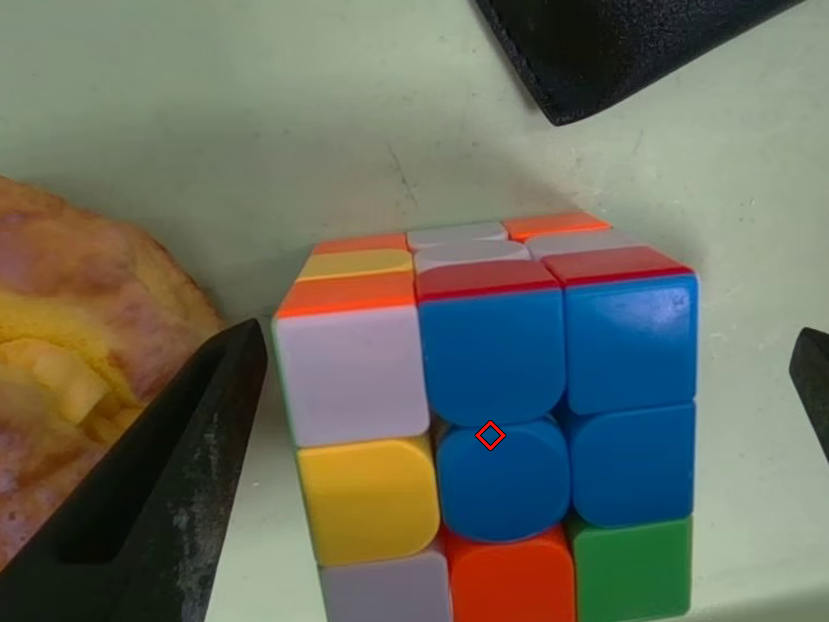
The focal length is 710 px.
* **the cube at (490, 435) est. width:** 0.018 meters
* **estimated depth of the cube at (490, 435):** 0.097 meters
